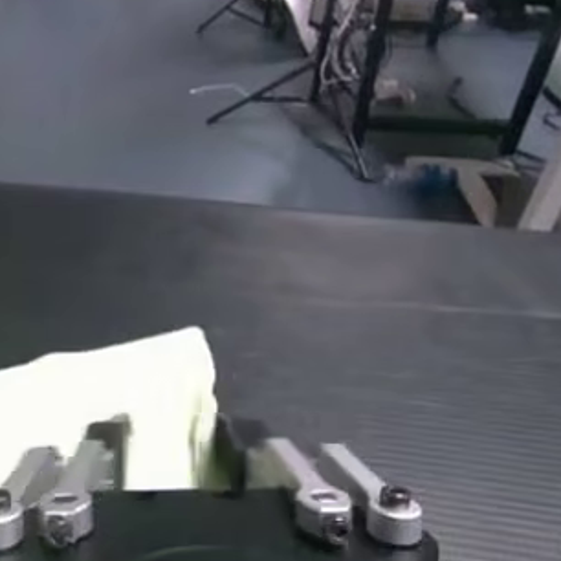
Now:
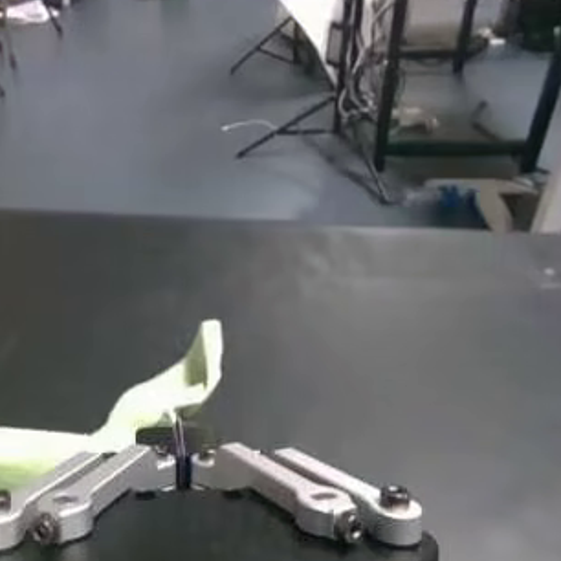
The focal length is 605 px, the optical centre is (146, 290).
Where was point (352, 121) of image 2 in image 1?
[331, 91]
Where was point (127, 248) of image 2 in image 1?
[142, 253]
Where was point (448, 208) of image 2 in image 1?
[430, 188]
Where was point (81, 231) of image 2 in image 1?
[68, 222]
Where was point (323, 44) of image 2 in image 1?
[303, 6]
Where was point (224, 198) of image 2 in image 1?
[193, 168]
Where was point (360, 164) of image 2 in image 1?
[338, 137]
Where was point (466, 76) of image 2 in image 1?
[440, 49]
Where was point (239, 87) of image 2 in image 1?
[207, 48]
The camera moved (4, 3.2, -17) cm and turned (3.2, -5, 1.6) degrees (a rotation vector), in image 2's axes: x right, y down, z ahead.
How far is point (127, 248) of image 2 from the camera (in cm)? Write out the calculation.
In image 1: (142, 253)
Lens distortion: small
Without the rotation = (142, 253) rotated by (-3.2, 5, -1.6) degrees = (194, 286)
Parallax in x = 194 − 127 = 67 px
Pixels from centre = 194 − 146 = 48 px
Depth = (focal length × move right − pixels from centre × move ahead) ÷ parallax = (605 × 4 − 48 × (-17)) ÷ 67 = (2420 − (-816)) ÷ 67 = 3236 ÷ 67 = 48.3 cm
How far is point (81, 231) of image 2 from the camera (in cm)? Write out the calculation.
In image 1: (68, 222)
Lens distortion: small
Without the rotation = (68, 222) rotated by (-3.2, 5, -1.6) degrees = (120, 258)
Parallax in x = 120 − 81 = 39 px
Pixels from centre = 120 − 146 = -26 px
Depth = (focal length × move right − pixels from centre × move ahead) ÷ parallax = (605 × 4 − (-26) × (-17)) ÷ 39 = (2420 − 442) ÷ 39 = 1978 ÷ 39 = 50.7 cm
